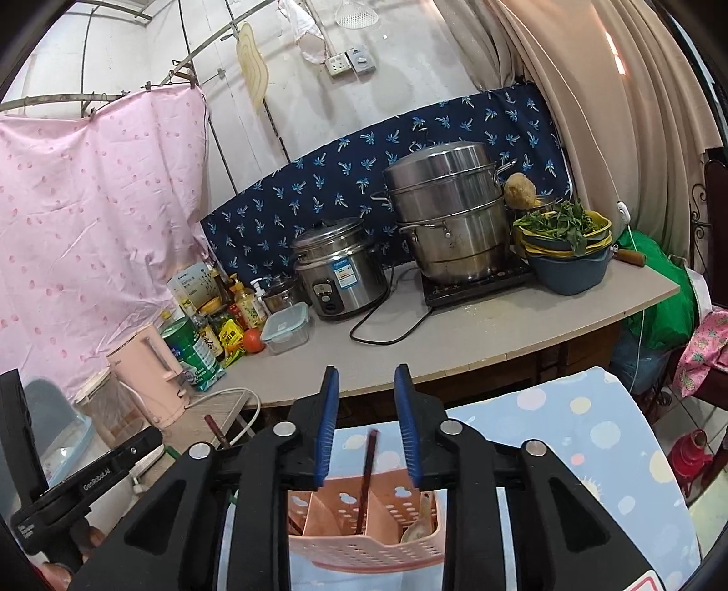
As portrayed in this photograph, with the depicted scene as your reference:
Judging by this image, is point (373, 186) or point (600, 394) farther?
point (373, 186)

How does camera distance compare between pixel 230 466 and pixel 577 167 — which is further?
pixel 577 167

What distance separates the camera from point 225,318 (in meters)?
0.913

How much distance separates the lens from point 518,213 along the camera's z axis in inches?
26.61

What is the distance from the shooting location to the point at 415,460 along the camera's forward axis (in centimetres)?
7.1

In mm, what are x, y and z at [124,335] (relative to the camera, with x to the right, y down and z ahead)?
(-747, 93, 630)

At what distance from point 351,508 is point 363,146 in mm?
971

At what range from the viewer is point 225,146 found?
39.02 inches

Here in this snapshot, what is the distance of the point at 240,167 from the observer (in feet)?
3.386

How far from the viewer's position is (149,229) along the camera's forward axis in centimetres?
78.6

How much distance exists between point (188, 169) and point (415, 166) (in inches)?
37.88

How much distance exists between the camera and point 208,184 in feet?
3.511

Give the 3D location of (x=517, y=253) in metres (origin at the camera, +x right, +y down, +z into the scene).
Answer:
(0.401, -0.138, 0.661)

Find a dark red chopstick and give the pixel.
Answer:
[367,459]

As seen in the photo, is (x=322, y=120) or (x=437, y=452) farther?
(x=322, y=120)

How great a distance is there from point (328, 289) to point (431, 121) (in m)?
0.661

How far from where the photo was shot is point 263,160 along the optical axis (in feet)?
3.318

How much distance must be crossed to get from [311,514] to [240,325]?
0.860 m
